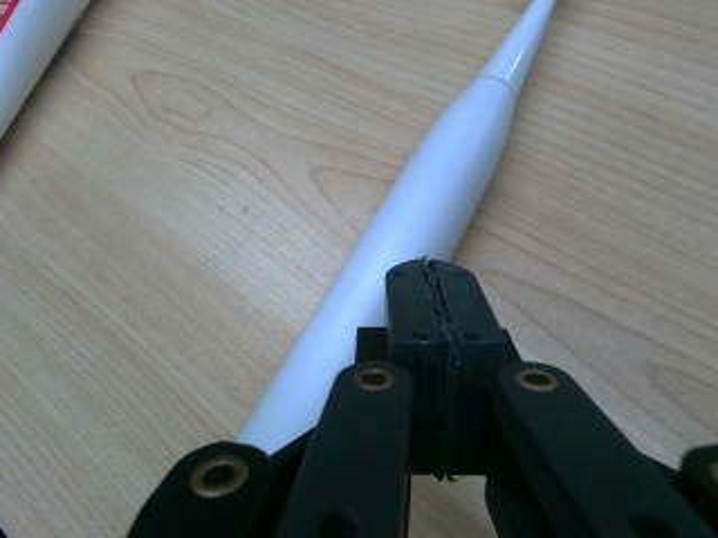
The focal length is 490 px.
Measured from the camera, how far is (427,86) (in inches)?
6.94

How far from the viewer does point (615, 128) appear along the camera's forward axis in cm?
15.5

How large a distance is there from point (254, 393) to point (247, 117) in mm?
103

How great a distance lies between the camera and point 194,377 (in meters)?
0.143

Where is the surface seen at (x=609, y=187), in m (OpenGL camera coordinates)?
(0.077, 0.025, -0.146)

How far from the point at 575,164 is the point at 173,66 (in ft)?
0.532

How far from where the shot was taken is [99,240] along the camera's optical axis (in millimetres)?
170

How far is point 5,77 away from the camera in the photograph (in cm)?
19.1

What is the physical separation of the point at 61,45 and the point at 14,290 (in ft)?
0.396

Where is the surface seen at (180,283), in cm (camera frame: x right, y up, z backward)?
(-5.6, -0.5, -15.8)

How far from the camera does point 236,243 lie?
160mm

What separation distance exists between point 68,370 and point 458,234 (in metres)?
0.124

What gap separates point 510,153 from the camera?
15.8cm

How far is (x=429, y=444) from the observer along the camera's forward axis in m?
0.076

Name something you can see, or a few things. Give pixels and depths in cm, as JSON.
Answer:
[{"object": "white electric toothbrush", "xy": [416, 220], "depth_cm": 13.7}]

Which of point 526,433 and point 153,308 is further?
point 153,308

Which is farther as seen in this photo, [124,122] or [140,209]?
[124,122]

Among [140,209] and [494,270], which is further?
[140,209]
